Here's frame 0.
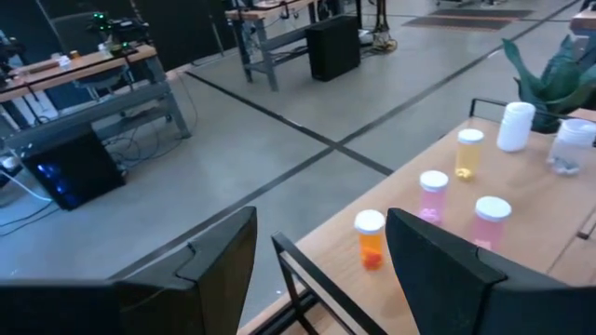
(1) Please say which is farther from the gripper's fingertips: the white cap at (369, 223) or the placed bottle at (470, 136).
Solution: the placed bottle
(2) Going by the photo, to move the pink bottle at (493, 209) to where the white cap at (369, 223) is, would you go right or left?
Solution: left
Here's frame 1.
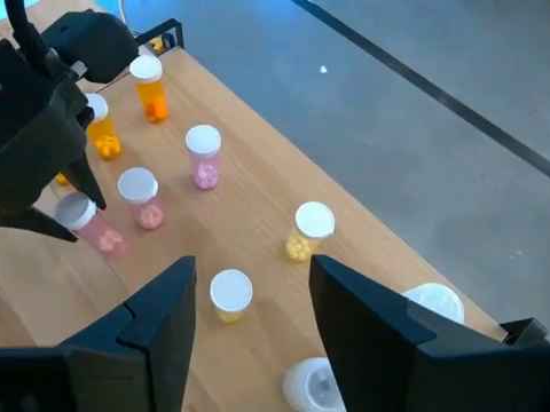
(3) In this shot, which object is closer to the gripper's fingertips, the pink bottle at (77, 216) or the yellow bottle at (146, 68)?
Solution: the pink bottle
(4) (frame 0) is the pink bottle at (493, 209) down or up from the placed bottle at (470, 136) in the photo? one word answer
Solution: down
